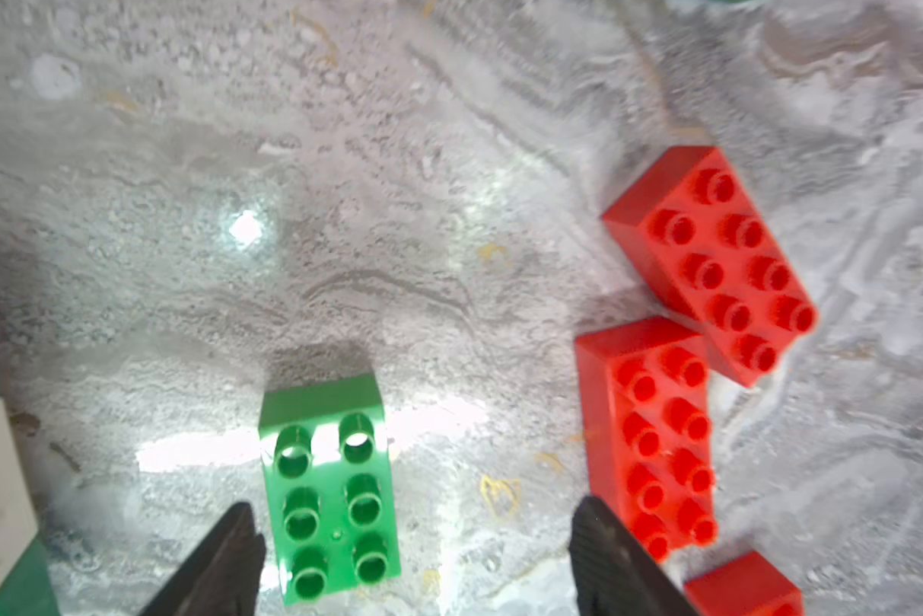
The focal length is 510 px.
grip width for the green brick near <325, 435> (millimeters) = 31
the green brick near <325, 435> depth (millimeters) = 129
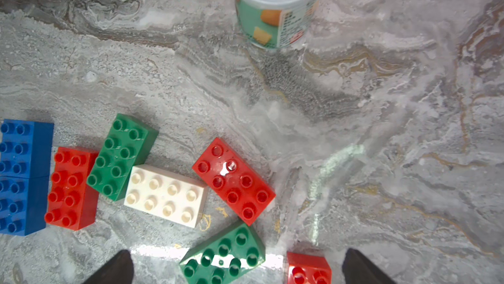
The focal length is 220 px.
the green brick near <131, 137> depth (millimeters) = 179
